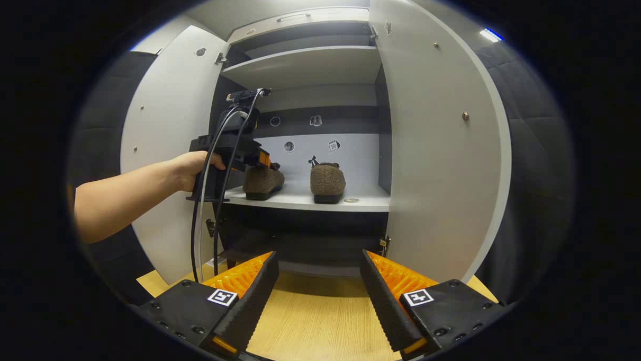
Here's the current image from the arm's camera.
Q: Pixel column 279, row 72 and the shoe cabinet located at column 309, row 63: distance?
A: Measured point to point, pixel column 279, row 72 and the shoe cabinet located at column 309, row 63 are 111 millimeters apart.
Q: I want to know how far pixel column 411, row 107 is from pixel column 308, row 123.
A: Measured in 3D, the distance from pixel column 411, row 107 to pixel column 308, row 123 is 446 millimeters.
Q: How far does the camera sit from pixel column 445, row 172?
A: Pixel column 445, row 172 sits 144 millimeters from the camera.
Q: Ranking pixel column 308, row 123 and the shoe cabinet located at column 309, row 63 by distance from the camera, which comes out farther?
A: Of pixel column 308, row 123 and the shoe cabinet located at column 309, row 63, the one with the larger depth is pixel column 308, row 123.
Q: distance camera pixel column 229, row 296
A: Along the camera's viewing axis, pixel column 229, row 296 is 59 millimeters out.
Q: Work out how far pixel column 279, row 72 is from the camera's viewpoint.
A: Pixel column 279, row 72 has a depth from the camera of 440 millimeters.
